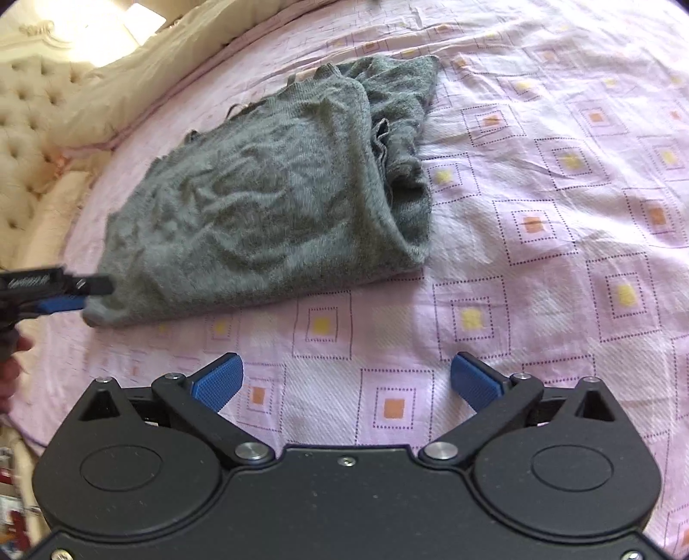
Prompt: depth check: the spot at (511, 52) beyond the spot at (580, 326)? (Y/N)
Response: Y.

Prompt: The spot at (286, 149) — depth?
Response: 0.223 meters.

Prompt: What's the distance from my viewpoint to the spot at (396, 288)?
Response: 0.160 meters.

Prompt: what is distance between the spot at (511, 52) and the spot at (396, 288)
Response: 0.231 meters.

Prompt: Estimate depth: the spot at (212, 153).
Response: 0.296 meters.

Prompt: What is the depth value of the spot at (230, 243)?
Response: 0.214 meters.

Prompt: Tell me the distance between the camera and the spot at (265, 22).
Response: 0.471 meters.

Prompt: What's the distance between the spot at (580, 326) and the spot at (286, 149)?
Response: 0.219 meters.

